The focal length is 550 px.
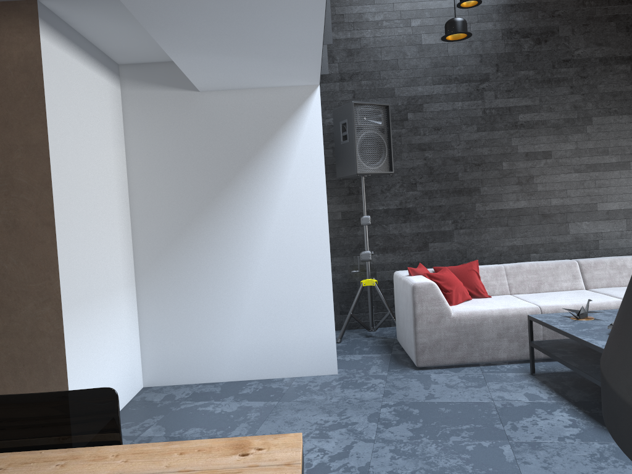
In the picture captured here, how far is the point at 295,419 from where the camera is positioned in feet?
11.1

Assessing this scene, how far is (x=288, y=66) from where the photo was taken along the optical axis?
363cm

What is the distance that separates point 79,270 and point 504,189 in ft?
14.3

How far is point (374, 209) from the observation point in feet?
19.2

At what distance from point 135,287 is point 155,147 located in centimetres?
109

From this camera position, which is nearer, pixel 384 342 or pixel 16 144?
pixel 16 144

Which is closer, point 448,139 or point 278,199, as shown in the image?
point 278,199

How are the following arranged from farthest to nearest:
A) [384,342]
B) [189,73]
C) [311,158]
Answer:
1. [384,342]
2. [311,158]
3. [189,73]

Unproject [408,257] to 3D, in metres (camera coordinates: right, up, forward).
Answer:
(0.99, -0.23, 5.86)

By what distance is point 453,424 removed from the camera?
123 inches

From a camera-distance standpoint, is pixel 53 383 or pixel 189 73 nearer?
pixel 53 383

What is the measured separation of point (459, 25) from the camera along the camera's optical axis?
373cm

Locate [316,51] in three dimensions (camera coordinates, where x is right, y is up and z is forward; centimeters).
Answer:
(0, 113, 335)

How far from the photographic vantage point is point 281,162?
4207 mm

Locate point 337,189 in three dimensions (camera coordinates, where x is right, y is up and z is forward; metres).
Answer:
(0.23, 0.49, 5.83)

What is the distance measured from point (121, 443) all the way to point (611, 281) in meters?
4.70

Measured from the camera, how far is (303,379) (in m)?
4.19

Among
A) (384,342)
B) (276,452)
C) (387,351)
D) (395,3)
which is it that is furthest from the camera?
(395,3)

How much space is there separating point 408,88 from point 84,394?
505 centimetres

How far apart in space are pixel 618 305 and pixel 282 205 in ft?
8.87

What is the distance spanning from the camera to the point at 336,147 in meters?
5.48

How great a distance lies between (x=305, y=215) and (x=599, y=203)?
353 cm

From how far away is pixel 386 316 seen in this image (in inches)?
209
